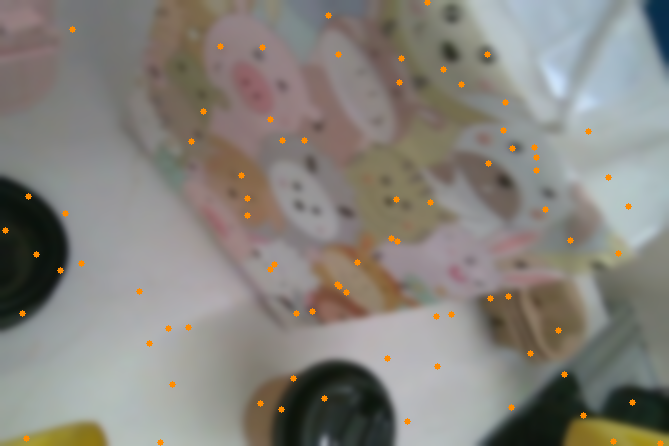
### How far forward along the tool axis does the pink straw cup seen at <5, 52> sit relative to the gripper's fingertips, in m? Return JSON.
{"result_m": 0.198}

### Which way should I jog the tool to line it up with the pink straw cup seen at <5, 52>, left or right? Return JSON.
{"result": "left"}

